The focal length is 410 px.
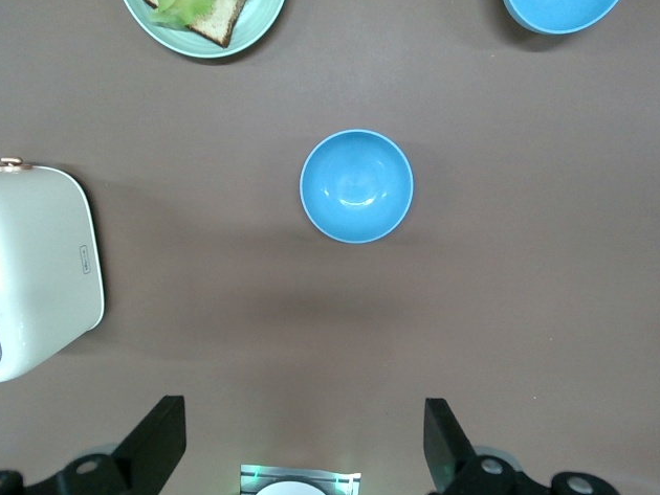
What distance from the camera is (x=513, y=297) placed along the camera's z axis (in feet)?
1.868

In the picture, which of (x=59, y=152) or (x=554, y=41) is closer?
(x=554, y=41)

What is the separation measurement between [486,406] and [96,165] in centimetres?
65.8

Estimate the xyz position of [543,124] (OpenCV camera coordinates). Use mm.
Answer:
(269, -156, 509)

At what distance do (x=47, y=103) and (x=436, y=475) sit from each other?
0.611 m

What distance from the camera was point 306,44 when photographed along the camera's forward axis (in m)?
0.494

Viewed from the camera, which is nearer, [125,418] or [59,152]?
[59,152]

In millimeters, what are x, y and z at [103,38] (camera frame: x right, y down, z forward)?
(-277, -256, 497)

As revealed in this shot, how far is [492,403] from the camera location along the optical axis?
0.614 meters

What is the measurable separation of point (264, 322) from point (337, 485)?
312 millimetres

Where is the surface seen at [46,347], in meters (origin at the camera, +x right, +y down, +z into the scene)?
(-0.330, 0.117, 0.469)

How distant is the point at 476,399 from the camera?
2.012ft

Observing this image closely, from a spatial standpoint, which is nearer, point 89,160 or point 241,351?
point 89,160

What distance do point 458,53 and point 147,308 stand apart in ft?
1.771

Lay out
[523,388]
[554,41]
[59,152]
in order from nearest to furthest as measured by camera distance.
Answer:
1. [554,41]
2. [59,152]
3. [523,388]

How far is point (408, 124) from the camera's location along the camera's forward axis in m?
0.514

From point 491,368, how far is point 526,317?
0.305 ft

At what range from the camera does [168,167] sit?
1.757 feet

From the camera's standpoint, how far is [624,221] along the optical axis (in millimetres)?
538

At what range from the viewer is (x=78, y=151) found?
53.2 cm

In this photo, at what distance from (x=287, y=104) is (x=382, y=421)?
48.6 cm

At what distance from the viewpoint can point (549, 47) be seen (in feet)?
1.597

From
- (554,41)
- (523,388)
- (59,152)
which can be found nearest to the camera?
(554,41)
